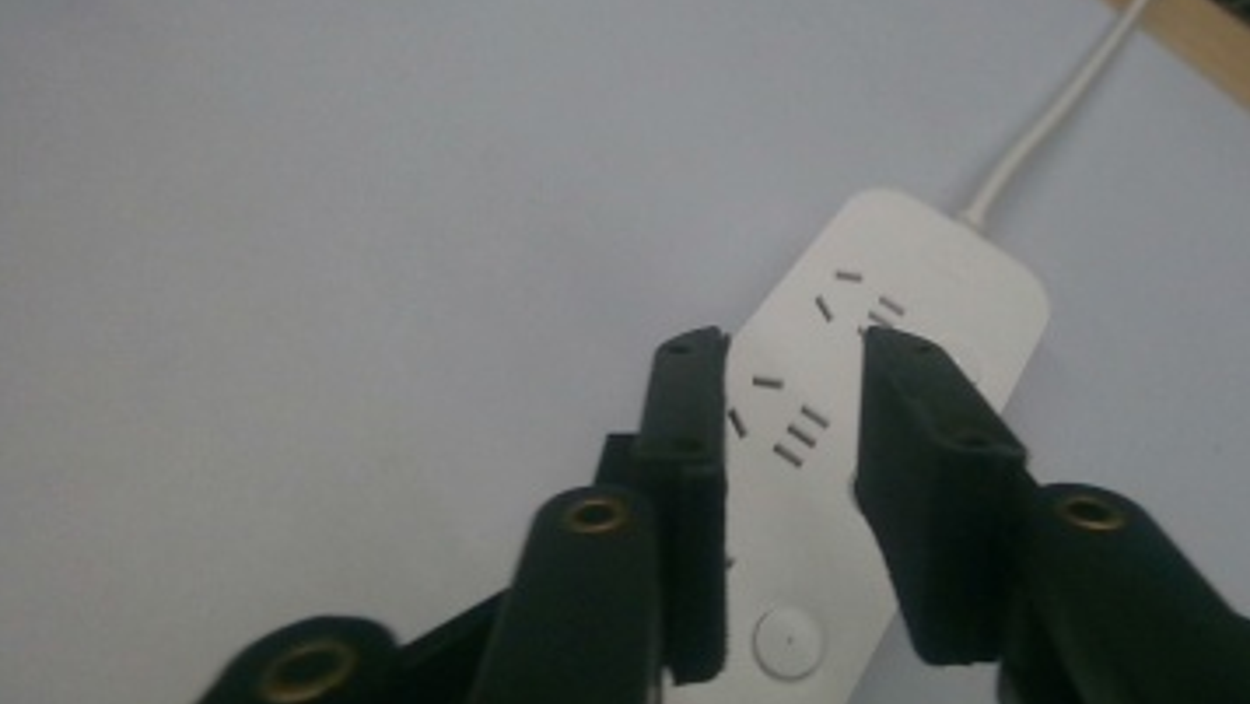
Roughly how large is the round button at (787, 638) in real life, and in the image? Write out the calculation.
Actual size ≈ 1.4 cm
Opposite edges: (787, 607), (787, 677)
Size in the image = 677 - 607 = 70 px
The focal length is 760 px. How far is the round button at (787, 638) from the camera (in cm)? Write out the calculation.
Depth = focal length * actual size / size in the image = 760 * 1.4 / 70 = 15.2 cm
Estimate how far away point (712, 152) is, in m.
0.267
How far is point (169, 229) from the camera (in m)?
0.218
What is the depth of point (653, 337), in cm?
22.6
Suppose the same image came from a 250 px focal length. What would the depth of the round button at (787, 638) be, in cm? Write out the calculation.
Depth = focal length * actual size / size in the image = 250 * 1.4 / 70 = 5.0 cm
